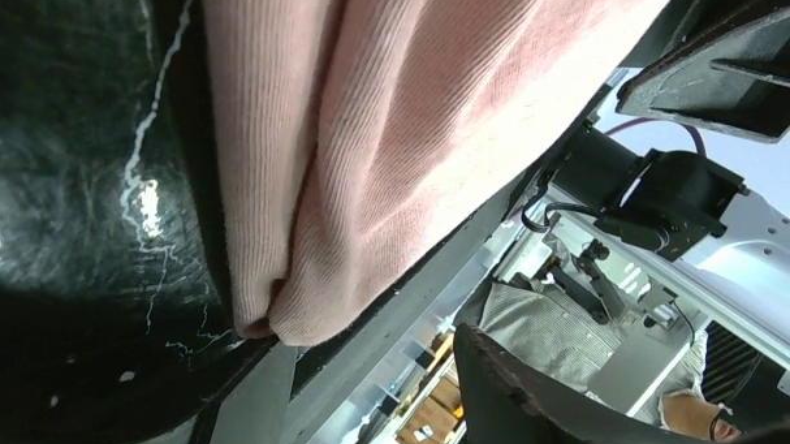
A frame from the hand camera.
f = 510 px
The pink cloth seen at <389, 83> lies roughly 91 mm from the fingertips.
